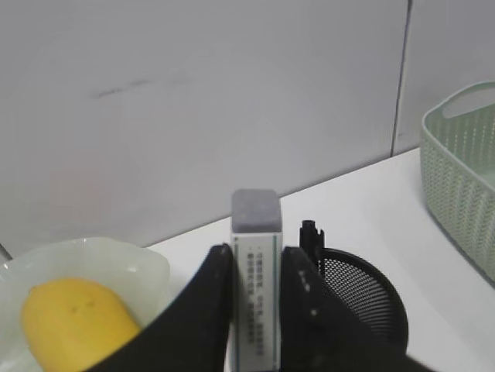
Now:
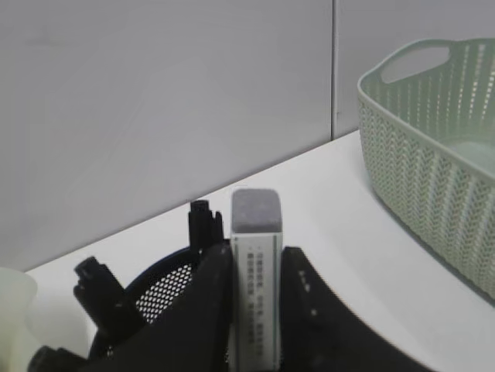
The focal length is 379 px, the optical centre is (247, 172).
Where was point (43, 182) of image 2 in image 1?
[164, 183]
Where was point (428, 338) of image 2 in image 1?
[464, 333]
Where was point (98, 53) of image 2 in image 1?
[216, 90]
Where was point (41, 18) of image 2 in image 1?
[181, 66]
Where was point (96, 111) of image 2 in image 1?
[208, 132]
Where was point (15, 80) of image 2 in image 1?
[158, 110]
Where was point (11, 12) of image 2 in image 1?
[162, 63]
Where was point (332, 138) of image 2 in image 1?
[391, 154]
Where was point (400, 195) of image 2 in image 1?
[451, 216]
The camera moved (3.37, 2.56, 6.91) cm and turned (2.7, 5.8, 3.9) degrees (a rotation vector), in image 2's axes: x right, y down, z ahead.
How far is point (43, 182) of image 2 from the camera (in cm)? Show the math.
Same point in image 1: (164, 183)
Lens distortion: small
Corrected for the turn = (164, 183) rotated by (-2.7, -5.8, -3.9) degrees = (124, 209)
Shift in x = 124 - 43 = 81 px
Pixels from centre = 124 - 247 = -123 px
Depth = (focal length * move right - pixels from centre * move ahead) / shift = (379 * 3.37 - (-123) * 6.91) / 81 = (1277.23 - (-849.93)) / 81 = 2127.16 / 81 = 26.3 cm
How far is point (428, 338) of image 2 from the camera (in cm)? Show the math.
Same point in image 1: (464, 333)
Lens distortion: small
Corrected for the turn = (464, 333) rotated by (-2.7, -5.8, -3.9) degrees = (430, 332)
Shift in y = 332 - 338 = -6 px, too small to triangulate
Depth by eye: about 21.3 cm
